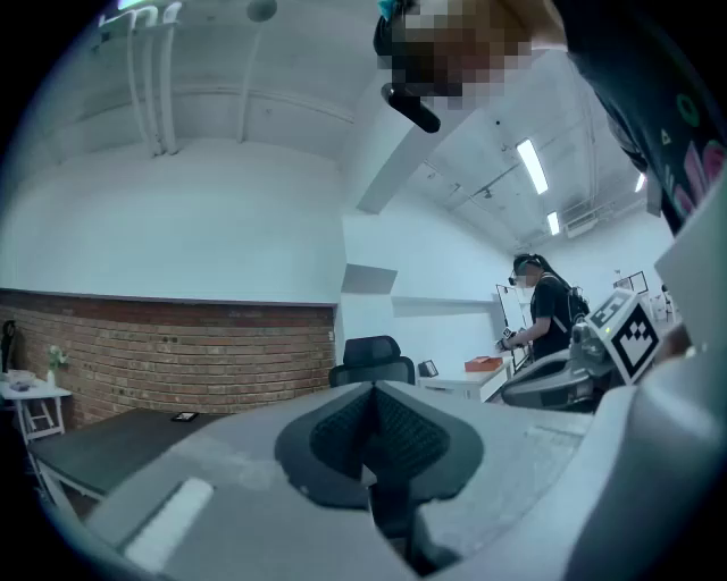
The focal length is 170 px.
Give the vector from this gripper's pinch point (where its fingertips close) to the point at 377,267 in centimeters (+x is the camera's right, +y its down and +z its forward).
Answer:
(6.9, -22.0, 99.8)

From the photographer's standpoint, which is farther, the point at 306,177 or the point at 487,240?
the point at 487,240

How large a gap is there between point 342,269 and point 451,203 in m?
2.408

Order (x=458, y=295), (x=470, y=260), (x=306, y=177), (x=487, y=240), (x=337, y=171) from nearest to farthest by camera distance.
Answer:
(x=306, y=177) < (x=337, y=171) < (x=458, y=295) < (x=470, y=260) < (x=487, y=240)

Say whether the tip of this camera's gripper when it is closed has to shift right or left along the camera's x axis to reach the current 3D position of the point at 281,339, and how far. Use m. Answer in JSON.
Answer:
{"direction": "left", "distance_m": 0.538}

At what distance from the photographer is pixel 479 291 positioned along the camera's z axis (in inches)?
85.61

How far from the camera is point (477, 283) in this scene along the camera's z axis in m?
2.212

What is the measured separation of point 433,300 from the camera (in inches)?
65.35

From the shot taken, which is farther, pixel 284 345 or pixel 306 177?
pixel 306 177

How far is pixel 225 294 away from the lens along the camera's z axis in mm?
796

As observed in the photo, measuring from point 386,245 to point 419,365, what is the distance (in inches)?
40.47

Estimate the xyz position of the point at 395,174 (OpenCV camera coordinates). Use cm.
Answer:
(19.4, -77.0, 97.3)

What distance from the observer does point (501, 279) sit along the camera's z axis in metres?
2.812

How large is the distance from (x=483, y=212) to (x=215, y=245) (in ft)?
11.981

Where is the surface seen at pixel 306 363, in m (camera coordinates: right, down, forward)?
(-0.380, 0.454, 1.014)

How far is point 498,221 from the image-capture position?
2.733 metres

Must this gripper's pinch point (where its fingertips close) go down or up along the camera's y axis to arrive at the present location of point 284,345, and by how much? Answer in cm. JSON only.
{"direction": "down", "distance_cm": 27.9}

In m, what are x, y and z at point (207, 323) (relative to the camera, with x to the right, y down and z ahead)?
(-0.939, 0.186, 0.794)

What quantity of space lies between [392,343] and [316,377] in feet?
1.763

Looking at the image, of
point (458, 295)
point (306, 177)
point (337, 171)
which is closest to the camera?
point (306, 177)

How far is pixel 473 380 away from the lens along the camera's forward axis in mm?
944

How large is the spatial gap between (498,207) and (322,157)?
2.928 m

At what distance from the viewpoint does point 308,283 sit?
1059mm

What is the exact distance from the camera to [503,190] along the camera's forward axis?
2043 millimetres

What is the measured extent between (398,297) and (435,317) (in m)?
0.579

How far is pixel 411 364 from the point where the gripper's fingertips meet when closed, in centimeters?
98.2
